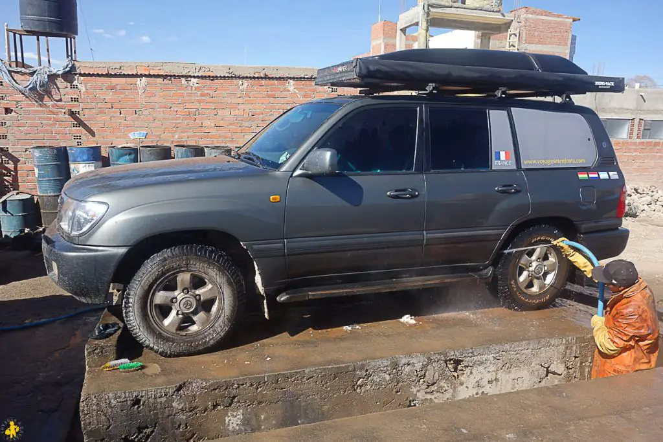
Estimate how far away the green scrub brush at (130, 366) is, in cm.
346.5
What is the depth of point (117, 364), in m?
3.484
